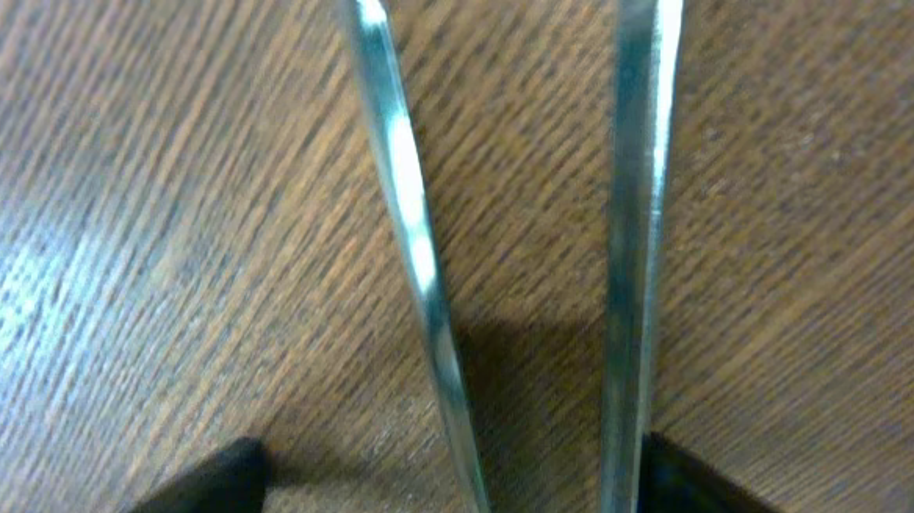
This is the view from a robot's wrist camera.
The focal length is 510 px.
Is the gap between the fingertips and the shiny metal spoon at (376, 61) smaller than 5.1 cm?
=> No.
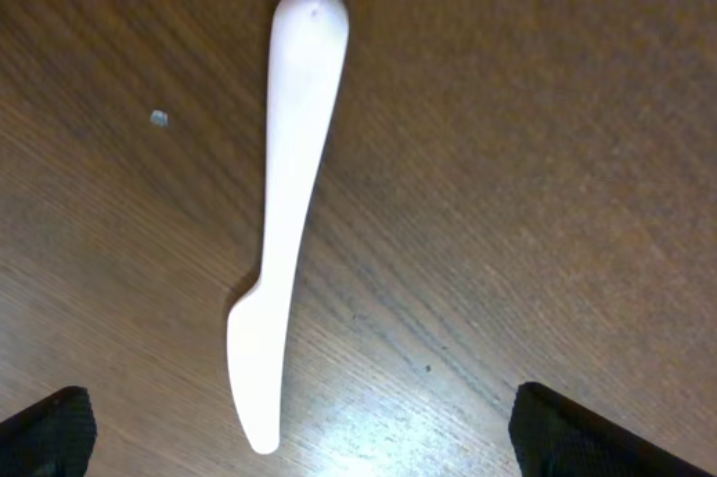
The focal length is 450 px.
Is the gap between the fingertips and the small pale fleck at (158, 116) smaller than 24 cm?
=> Yes.
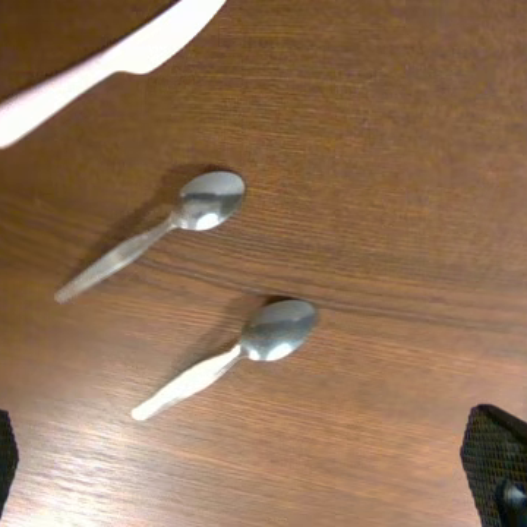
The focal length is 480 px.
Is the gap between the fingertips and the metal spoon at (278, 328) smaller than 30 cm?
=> Yes.
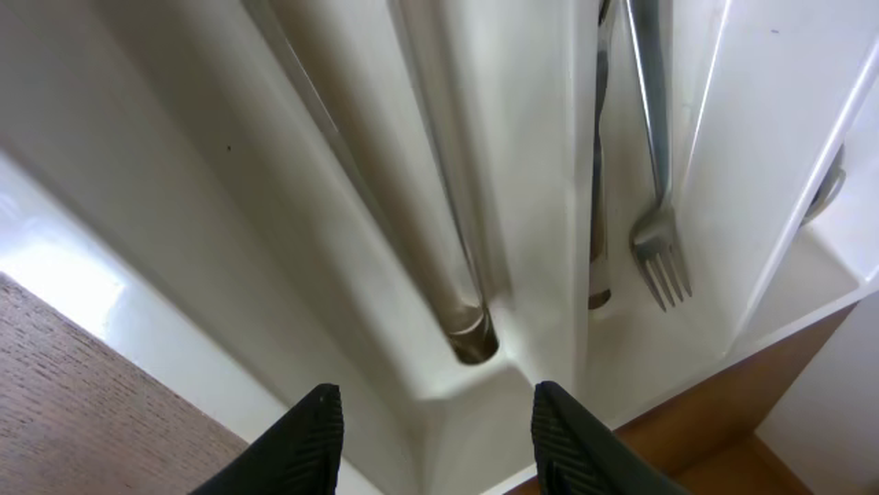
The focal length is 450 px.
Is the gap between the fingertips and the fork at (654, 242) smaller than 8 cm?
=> No.
